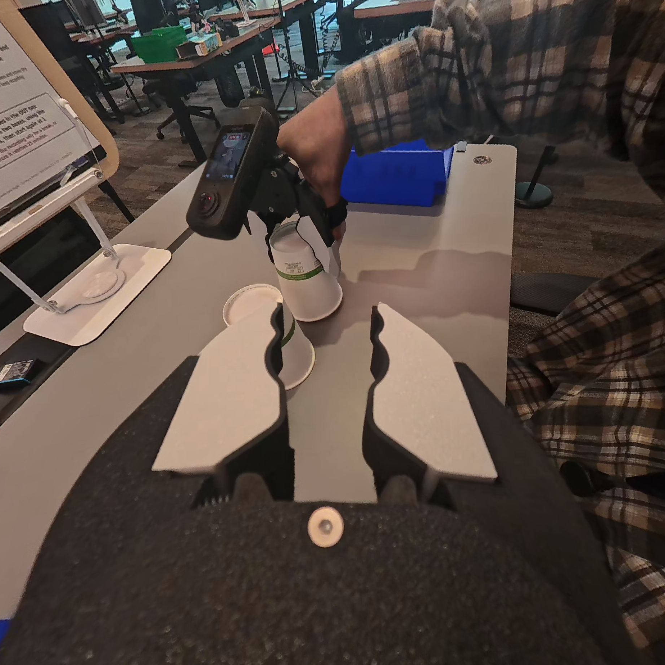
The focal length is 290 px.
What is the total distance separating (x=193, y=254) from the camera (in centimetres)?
53.9

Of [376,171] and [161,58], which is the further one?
[161,58]

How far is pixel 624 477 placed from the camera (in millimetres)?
265

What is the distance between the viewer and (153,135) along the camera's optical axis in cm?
315.2

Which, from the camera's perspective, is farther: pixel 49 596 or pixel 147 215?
pixel 147 215

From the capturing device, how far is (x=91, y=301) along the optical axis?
483 millimetres

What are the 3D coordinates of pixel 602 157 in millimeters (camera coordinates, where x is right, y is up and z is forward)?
(1723, 1127, 1854)

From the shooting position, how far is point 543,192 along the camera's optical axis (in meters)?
1.650

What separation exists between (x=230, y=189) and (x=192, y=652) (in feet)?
0.802

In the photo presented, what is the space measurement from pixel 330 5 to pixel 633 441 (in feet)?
19.065

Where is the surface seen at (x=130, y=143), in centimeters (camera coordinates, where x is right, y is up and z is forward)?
(-222.0, 209.0, 311.1)

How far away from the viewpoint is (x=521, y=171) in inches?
73.91

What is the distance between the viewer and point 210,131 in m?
2.953

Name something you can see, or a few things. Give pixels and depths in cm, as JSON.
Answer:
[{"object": "sign", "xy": [95, 292], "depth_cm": 49.2}, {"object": "blue bin", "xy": [394, 176], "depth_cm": 49.8}, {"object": "grey table", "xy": [439, 292], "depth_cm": 41.4}]

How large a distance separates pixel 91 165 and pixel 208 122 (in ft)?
11.718

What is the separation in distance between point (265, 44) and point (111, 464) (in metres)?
3.352

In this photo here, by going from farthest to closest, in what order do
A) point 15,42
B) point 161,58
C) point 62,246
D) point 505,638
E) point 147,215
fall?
point 161,58 → point 62,246 → point 147,215 → point 15,42 → point 505,638

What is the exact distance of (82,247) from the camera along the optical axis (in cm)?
104.7
